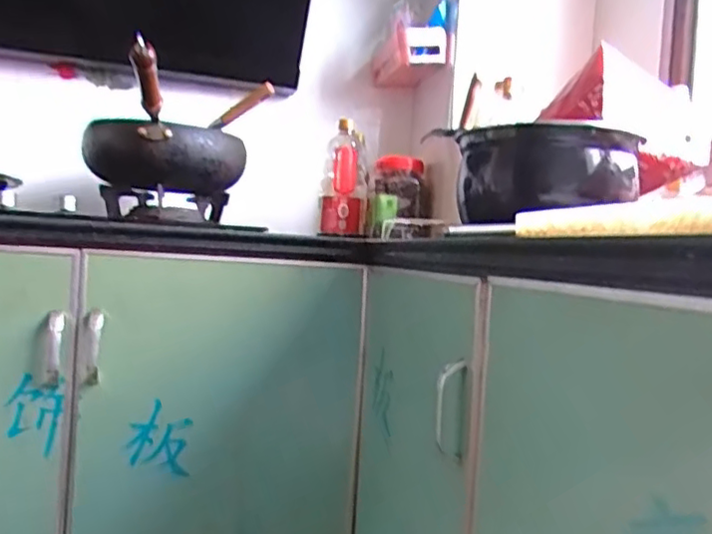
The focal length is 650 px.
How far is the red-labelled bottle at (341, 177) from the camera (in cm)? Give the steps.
Opposite edges: (349, 119), (340, 236)
True size ≈ 24.0 cm
Size in pixels = √((349 - 340)² + (236 - 119)²) = 117 px
Distance from the camera = focal length · true size / size in pixels = 650 · 24.0 / 117 = 133.3 cm
